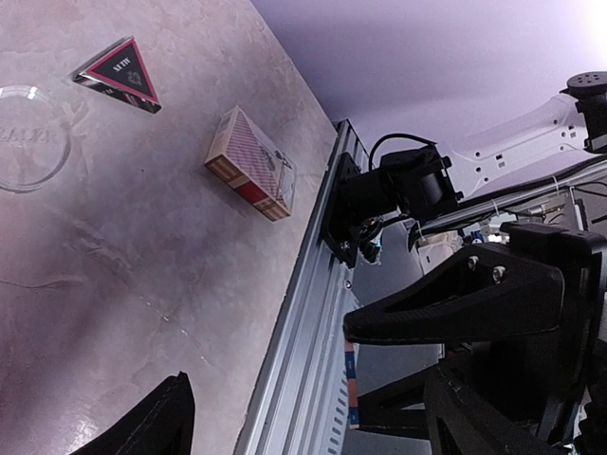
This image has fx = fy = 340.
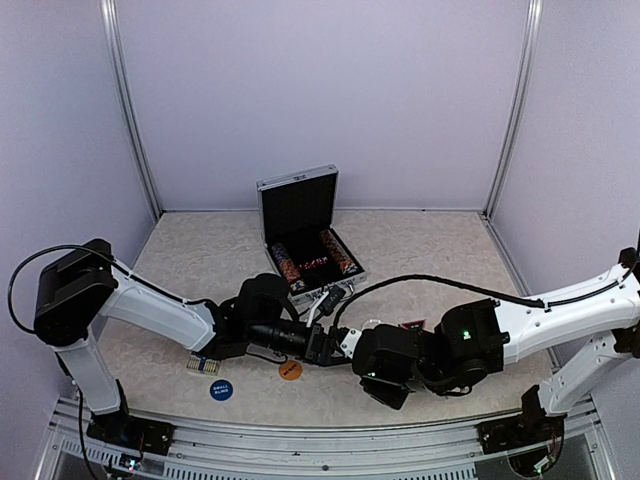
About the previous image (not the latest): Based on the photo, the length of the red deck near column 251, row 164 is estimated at 9.5 centimetres.
